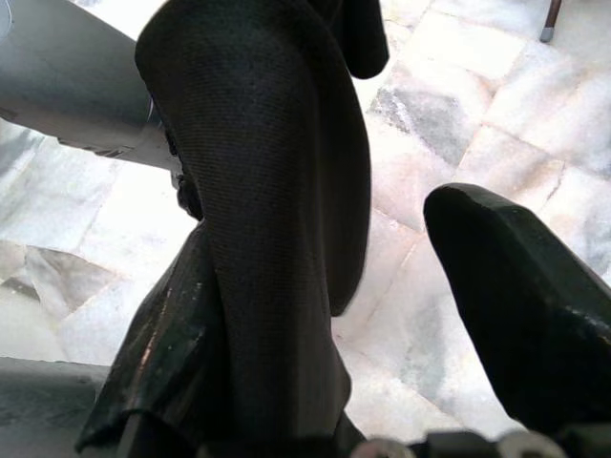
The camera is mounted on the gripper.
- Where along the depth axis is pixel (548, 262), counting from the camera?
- about 6.2 cm
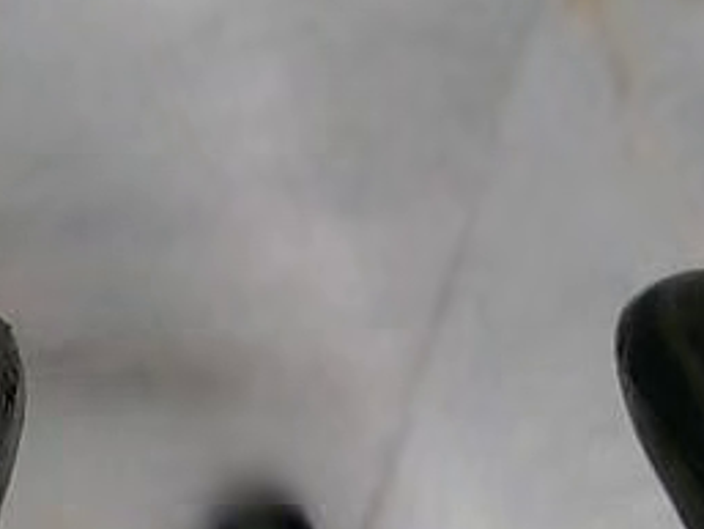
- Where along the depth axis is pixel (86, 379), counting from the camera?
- about 62.3 cm
